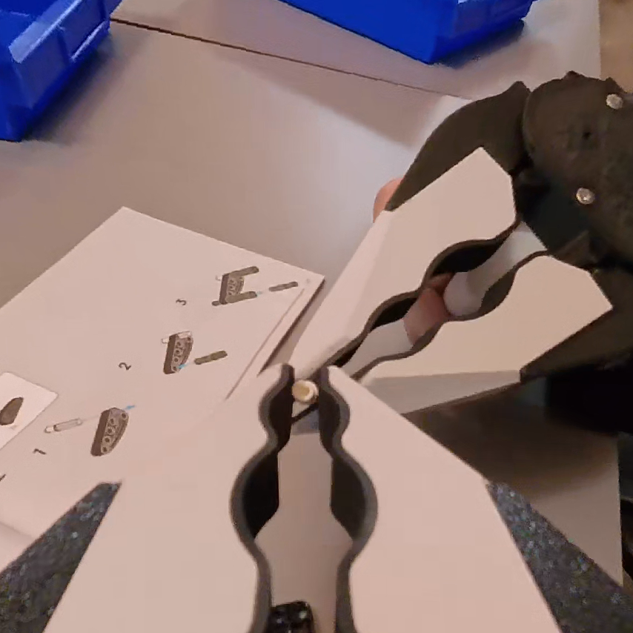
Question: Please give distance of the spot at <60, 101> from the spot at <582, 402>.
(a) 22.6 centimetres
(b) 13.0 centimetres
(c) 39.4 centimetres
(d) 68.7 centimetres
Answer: (c) 39.4 centimetres

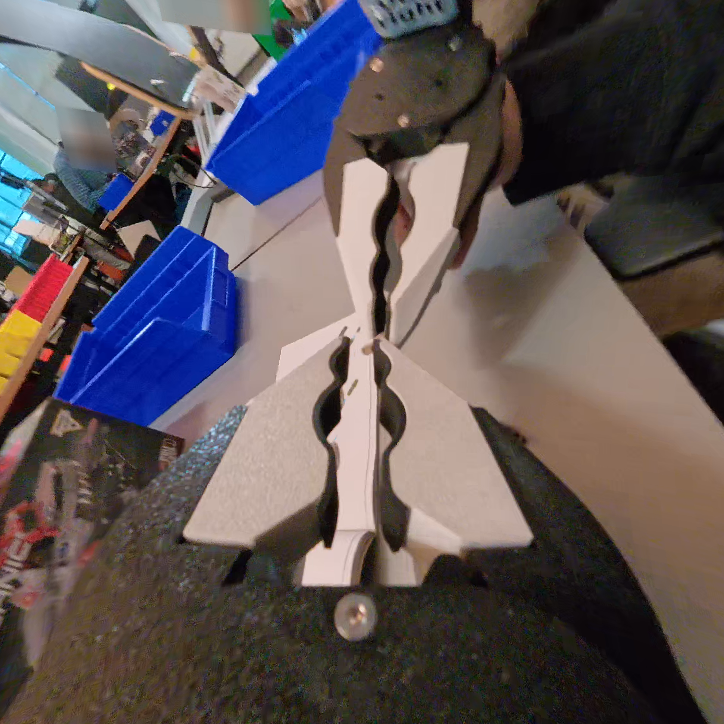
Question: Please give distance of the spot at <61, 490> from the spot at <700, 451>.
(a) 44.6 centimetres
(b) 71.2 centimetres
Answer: (a) 44.6 centimetres

